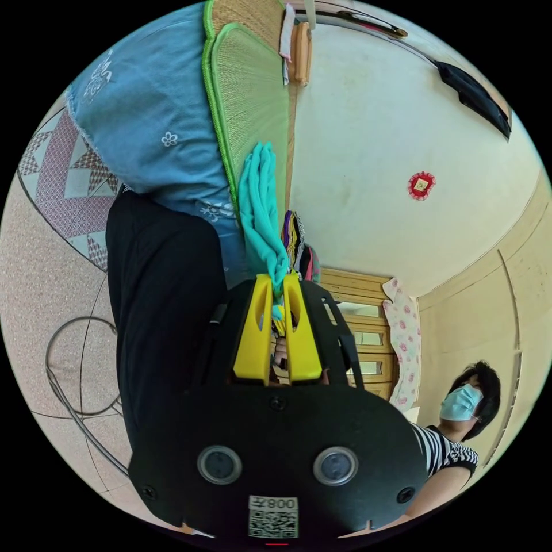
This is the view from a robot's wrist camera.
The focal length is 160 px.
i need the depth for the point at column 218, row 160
The point at column 218, row 160 sits about 210mm away.
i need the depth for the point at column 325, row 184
The point at column 325, row 184 sits about 1230mm away.
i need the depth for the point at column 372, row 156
The point at column 372, row 156 sits about 896mm away.
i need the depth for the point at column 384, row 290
The point at column 384, row 290 sits about 2110mm away.
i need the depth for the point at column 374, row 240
The point at column 374, row 240 sits about 1670mm away.
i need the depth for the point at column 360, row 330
The point at column 360, row 330 sits about 1906mm away.
